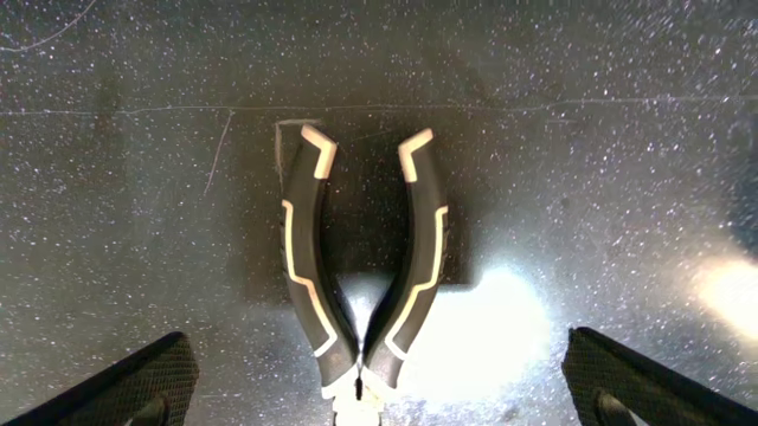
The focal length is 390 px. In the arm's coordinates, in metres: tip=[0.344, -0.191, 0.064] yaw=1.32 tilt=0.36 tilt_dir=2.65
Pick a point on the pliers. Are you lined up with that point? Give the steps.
Pliers: pixel (359, 374)
Going straight down, the gripper lands at: (368, 291)
Gap right in the picture ~ -0.003 m
Gap up in the picture ~ -0.028 m
Picture right, in the arm's axes = (cos(yaw), sin(yaw)) = (cos(1.32), sin(1.32)) = (0.248, 0.969)
Picture up, in the arm's axes = (-sin(yaw), cos(yaw)) = (-0.969, 0.248)
Move = gap right * picture right + gap up * picture up = -0.003 * (0.248, 0.969) + (-0.028) * (-0.969, 0.248) = (0.026, -0.010) m
New position = tip + move = (0.344, -0.191) + (0.026, -0.010) = (0.370, -0.201) m
Length of the move = sqrt(0.026**2 + (-0.010)**2) = 0.028 m
Lined up (within 0.02 m)? 0.028 >= 0.02, so no
